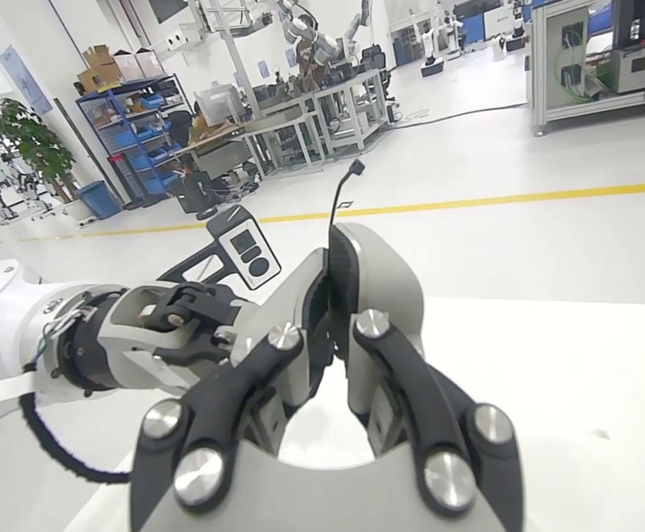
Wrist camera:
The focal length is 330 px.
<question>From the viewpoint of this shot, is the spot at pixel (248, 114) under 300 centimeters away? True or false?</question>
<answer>False</answer>
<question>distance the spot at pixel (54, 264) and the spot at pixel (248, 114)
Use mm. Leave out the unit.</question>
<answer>2846</answer>
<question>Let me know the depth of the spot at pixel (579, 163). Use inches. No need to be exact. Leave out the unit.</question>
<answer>80</answer>
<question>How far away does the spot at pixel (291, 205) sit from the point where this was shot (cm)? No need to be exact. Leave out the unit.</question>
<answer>309</answer>
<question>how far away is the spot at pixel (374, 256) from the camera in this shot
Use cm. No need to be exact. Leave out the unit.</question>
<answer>11</answer>
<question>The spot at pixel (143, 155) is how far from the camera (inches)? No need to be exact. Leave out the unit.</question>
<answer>177</answer>
